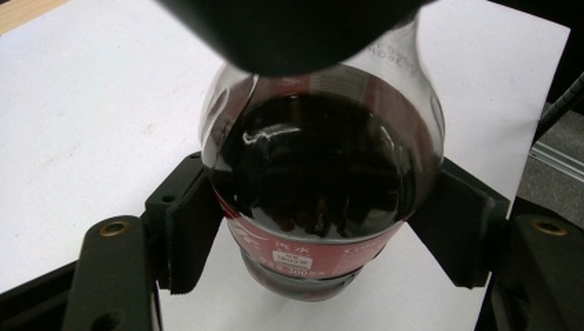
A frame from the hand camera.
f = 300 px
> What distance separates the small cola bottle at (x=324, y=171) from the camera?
2.8 inches
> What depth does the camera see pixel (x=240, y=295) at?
7.5 inches
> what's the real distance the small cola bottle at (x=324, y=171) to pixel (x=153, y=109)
9.5 inches
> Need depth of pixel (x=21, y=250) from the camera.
7.9 inches
